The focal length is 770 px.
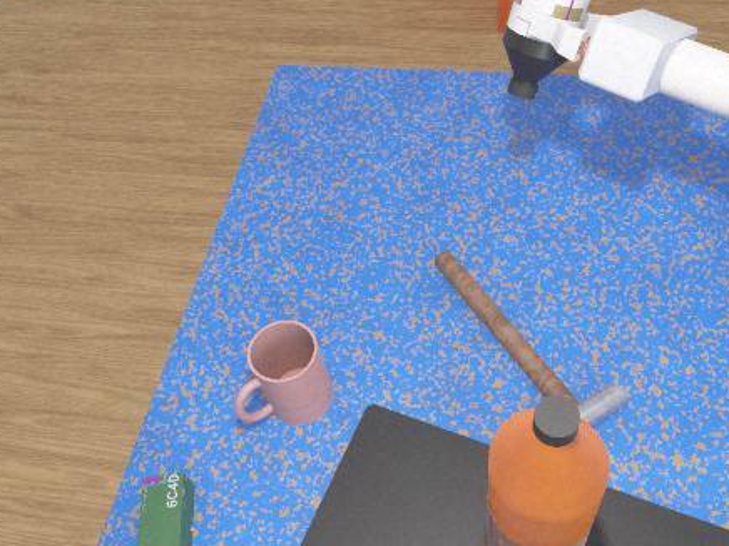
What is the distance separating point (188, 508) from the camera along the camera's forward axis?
2.620ft

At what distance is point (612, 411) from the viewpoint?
0.81 meters

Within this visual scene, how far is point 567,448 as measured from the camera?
0.50m

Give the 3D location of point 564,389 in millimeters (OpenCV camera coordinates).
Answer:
(215, 126, 816)

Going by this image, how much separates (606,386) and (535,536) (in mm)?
290

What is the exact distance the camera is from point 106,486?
1559mm

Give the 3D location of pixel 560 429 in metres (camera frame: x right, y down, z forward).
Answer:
(0.127, 0.102, 0.490)

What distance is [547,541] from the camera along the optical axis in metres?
0.57

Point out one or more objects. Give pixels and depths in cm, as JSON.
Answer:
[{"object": "mug", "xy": [285, 359], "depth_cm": 87.4}, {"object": "hammer", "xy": [522, 348], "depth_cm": 85.0}]

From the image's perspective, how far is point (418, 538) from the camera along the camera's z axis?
2.520 feet

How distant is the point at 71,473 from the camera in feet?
5.21

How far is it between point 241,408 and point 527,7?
0.49 meters

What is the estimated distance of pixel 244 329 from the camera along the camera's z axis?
943mm
